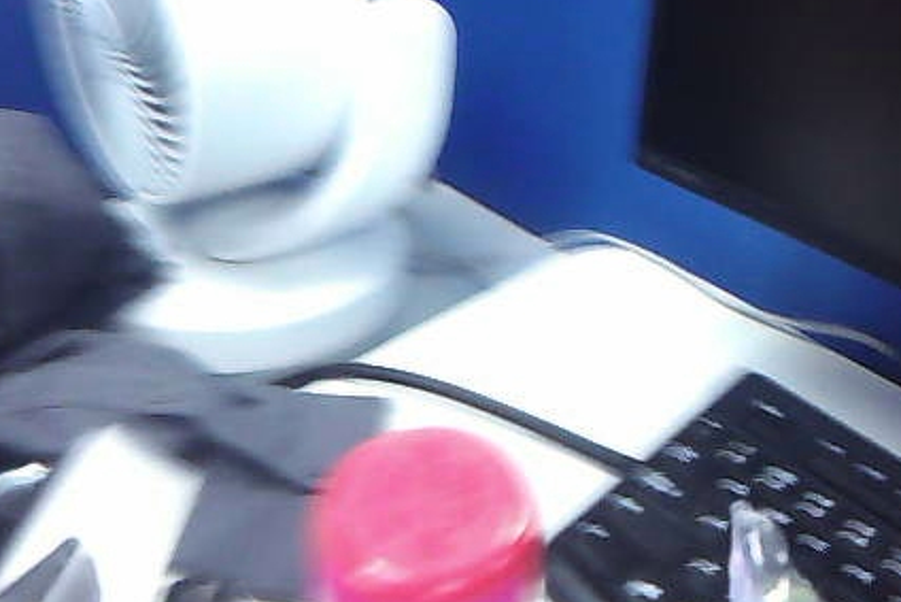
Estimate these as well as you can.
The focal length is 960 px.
**Suppose the image is mirrored across its horizontal midline. Is the white fan then right or left of centre?**
left

**If the white fan were pushed to the right in the image, would it end up nearer the photo's centre?**
yes

